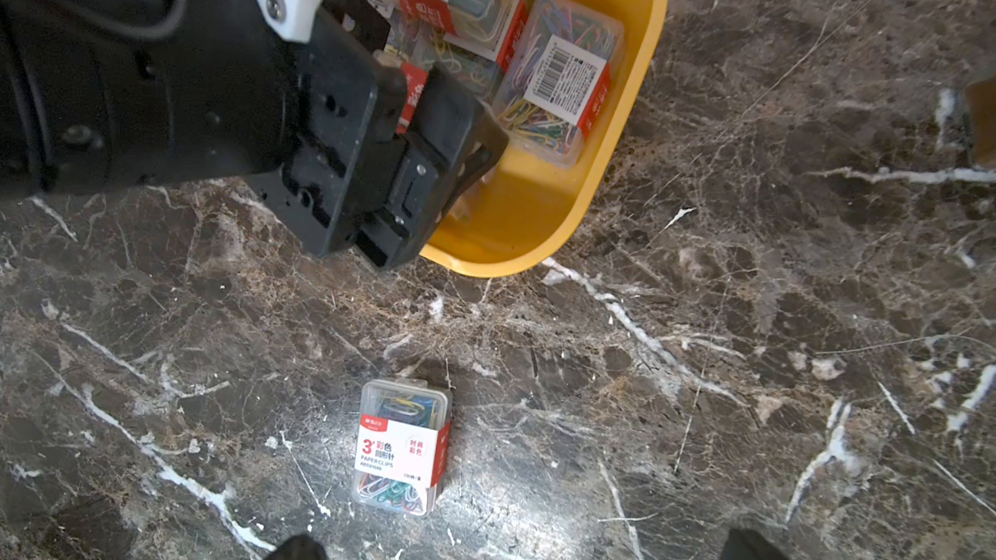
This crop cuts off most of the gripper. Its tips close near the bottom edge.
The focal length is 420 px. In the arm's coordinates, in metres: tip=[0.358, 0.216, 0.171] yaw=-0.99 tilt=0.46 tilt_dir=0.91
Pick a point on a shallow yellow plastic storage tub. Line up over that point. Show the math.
Shallow yellow plastic storage tub: pixel (531, 207)
Spot straight below the gripper: (566, 399)
Gap right in the picture ≈ -0.022 m
Gap up in the picture ≈ 0.105 m
Picture right, in the arm's axes = (cos(yaw), sin(yaw)) = (cos(-0.99), sin(-0.99)) = (0.549, -0.836)
Picture up, in the arm's axes = (-sin(yaw), cos(yaw)) = (0.836, 0.549)
Move = gap right · picture right + gap up · picture up = -0.022 · (0.549, -0.836) + 0.105 · (0.836, 0.549) = (0.076, 0.076) m
New position = tip + move = (0.358, 0.216) + (0.076, 0.076) = (0.434, 0.292) m
Distance to move = √(0.076² + 0.076²) = 0.107 m
Lined up already (within 0.02 m)? 0.107 ≥ 0.02, so no
